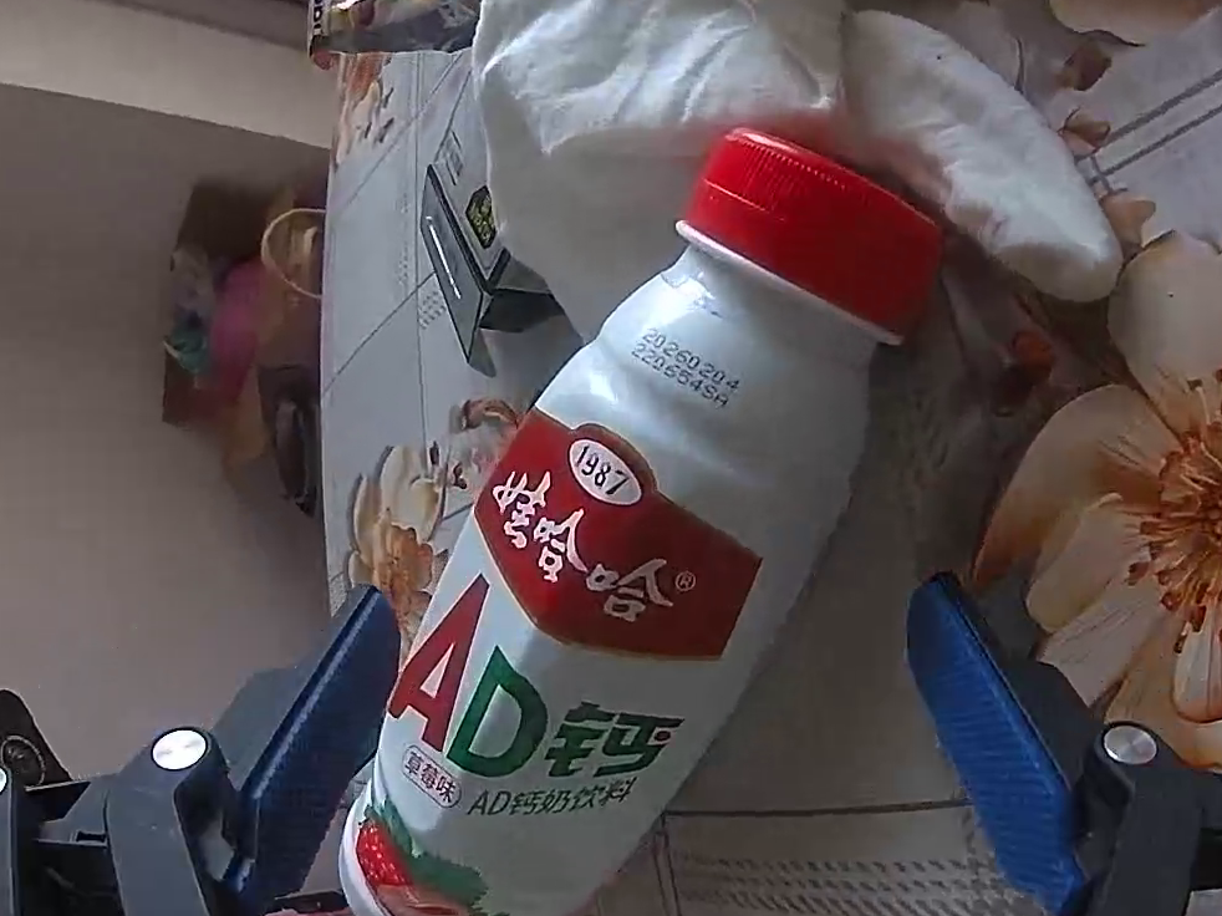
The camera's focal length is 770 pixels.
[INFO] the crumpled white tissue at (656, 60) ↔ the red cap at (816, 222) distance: 2.0 inches
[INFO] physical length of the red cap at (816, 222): 1.5 inches
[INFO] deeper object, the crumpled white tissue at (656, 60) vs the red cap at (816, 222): the crumpled white tissue
